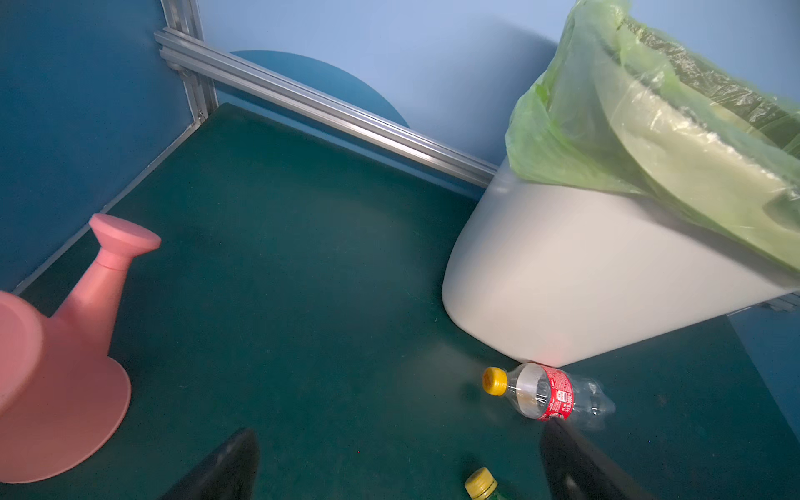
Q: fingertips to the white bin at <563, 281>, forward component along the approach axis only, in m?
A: About 0.16 m
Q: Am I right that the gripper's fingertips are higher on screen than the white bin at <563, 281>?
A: No
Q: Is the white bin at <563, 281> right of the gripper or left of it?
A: Right
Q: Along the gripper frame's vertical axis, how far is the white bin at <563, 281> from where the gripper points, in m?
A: Down by 0.03 m
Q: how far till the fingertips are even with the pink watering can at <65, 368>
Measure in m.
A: About 0.08 m
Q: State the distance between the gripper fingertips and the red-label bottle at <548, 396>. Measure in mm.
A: About 296 mm
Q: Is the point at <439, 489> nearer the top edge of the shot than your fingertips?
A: No
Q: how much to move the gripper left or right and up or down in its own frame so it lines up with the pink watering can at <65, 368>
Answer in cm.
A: Left by 22 cm, down by 5 cm
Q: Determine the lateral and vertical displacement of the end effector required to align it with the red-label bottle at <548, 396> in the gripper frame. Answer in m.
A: Right by 0.18 m, down by 0.17 m
